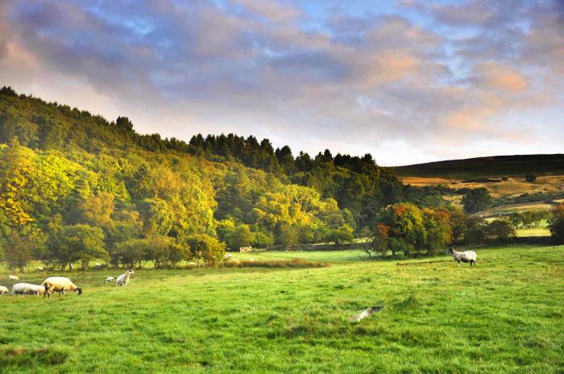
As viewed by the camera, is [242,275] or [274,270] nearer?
[242,275]

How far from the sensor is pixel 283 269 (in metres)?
51.4

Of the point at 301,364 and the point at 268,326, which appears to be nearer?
the point at 301,364

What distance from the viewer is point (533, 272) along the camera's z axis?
86.6 ft

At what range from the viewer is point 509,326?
13945 mm

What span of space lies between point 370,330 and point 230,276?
89.7ft

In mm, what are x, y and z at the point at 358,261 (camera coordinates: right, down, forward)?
(11355, 10999, 58094)

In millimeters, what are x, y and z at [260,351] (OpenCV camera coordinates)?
(-690, 5324, 12719)

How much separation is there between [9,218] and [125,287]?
197 ft

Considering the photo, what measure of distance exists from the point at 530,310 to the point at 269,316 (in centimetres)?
1060

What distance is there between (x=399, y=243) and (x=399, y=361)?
4925 centimetres

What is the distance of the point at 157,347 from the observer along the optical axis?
13.5m

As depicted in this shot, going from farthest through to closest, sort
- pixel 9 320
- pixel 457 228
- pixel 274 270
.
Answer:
pixel 457 228, pixel 274 270, pixel 9 320

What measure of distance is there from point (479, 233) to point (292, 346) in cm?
6007

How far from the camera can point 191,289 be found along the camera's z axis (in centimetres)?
2758

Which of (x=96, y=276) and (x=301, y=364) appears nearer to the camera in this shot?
(x=301, y=364)

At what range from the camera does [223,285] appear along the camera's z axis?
95.8 ft

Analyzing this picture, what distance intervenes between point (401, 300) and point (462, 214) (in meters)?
55.6

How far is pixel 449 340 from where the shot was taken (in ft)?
41.5

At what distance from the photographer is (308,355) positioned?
12.1 meters

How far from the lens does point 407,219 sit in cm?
5991

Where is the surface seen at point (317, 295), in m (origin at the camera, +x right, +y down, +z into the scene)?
(2.00, 6.19, 22.48)

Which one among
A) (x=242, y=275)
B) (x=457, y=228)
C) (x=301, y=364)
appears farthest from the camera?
(x=457, y=228)
